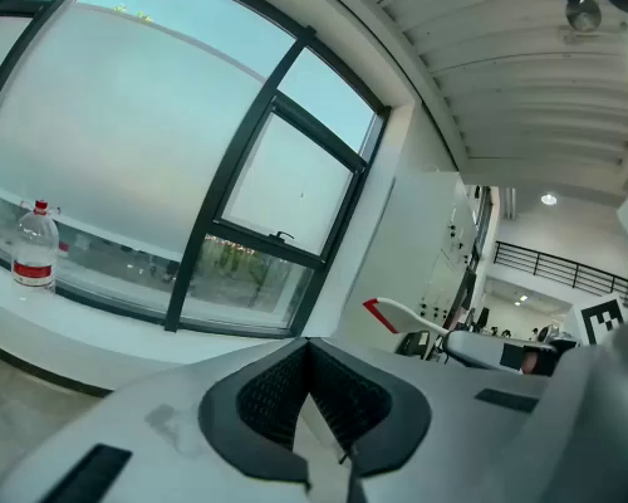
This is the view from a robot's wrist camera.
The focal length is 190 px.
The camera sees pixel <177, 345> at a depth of 86.6 cm.
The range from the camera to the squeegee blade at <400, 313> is 19.8 cm.
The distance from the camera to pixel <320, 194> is 138.4 cm.
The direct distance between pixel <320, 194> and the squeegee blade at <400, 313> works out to 128.6 cm.
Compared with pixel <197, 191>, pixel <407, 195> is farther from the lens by 22.5 cm.
